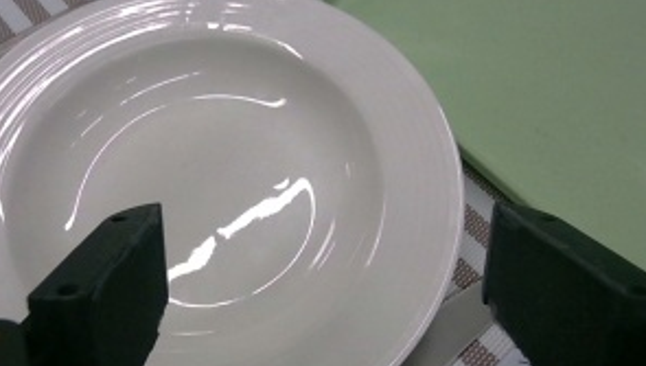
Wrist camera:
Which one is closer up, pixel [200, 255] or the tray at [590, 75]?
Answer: Pixel [200, 255].
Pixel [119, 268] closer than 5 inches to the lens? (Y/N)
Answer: Y.
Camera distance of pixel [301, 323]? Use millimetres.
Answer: 175 millimetres.
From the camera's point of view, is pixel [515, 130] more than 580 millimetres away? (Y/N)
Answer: N.
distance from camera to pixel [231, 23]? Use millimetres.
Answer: 237 millimetres.
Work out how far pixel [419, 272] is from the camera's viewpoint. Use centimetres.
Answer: 17.5 centimetres.
